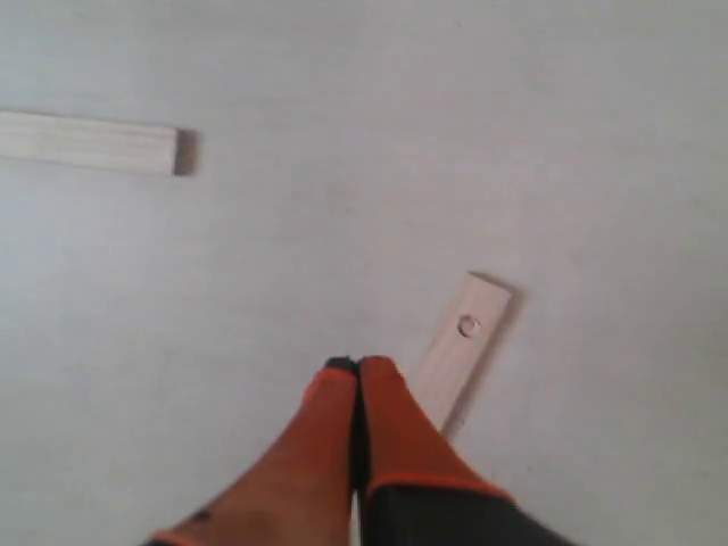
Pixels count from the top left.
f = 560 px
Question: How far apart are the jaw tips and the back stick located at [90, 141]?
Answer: 0.156 m

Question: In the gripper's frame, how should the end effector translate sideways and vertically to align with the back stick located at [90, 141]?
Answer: 0.101 m to the left, 0.036 m up

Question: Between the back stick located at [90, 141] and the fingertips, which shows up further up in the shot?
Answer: the back stick located at [90, 141]

